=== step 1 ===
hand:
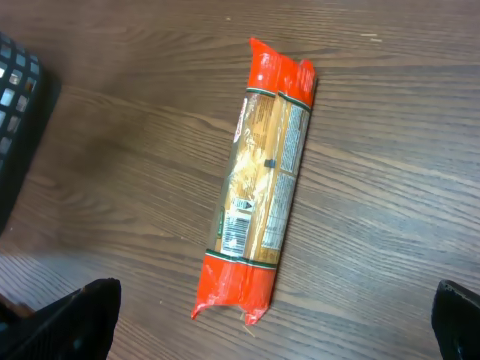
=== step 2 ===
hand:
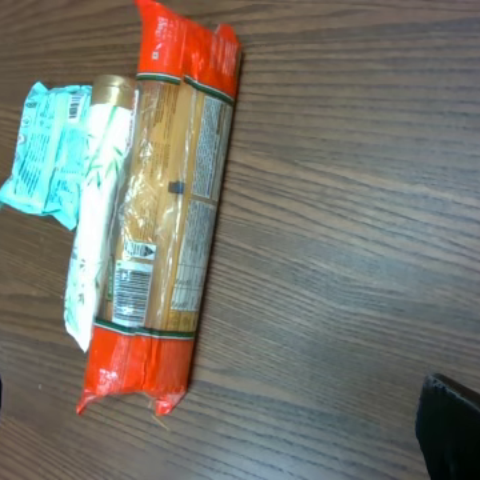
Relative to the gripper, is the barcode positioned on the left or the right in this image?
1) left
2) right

1) left

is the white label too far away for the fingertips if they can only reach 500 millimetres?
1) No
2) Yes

1) No

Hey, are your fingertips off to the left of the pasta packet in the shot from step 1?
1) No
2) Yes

1) No

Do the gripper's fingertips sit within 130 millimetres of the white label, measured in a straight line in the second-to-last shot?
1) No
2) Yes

1) No

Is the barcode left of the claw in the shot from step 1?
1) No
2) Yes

2) Yes

